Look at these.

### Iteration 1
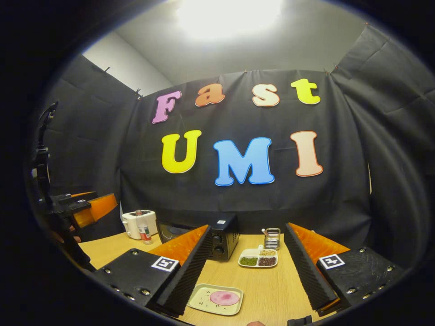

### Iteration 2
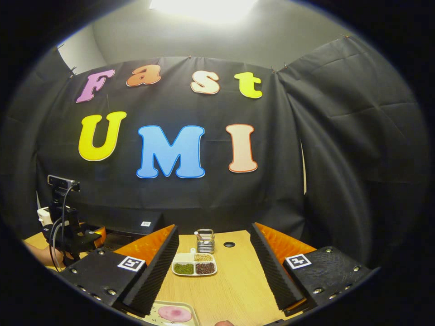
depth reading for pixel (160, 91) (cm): 68
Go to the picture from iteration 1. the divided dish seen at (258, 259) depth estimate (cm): 43
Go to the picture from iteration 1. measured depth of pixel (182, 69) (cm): 199
